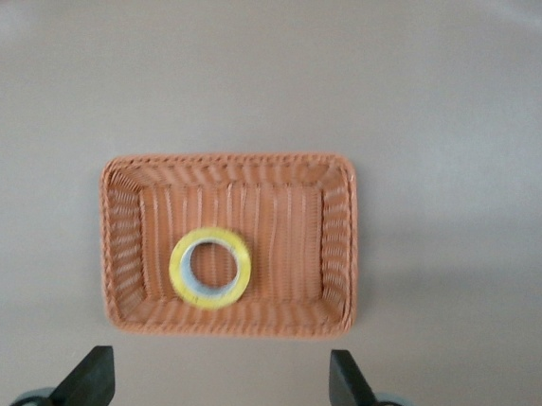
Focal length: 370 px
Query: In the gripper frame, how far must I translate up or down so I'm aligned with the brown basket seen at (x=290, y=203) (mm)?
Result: 69 millimetres up
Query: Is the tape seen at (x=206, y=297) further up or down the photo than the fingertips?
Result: Up
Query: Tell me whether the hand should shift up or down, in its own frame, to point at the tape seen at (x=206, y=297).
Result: Down
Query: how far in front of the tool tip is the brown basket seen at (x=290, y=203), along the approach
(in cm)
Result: 38 centimetres
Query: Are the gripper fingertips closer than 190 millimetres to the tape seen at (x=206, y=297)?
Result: No
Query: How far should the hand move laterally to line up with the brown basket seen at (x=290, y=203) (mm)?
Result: 75 millimetres right
